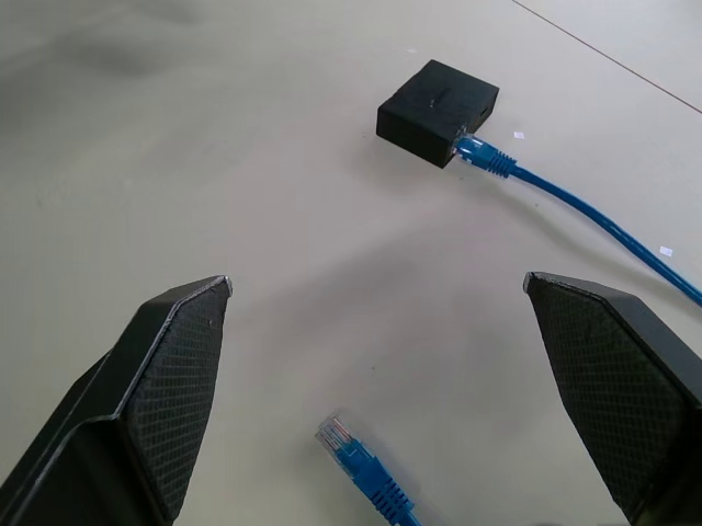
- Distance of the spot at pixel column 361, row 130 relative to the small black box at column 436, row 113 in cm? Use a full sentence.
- The distance separating the small black box at column 436, row 113 and the spot at pixel column 361, row 130 is roughly 3.8 cm.
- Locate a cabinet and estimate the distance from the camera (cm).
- I can't find the cabinet in this picture.
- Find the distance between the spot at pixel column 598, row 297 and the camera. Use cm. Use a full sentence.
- In camera coordinates, the spot at pixel column 598, row 297 has a depth of 7.6 cm.
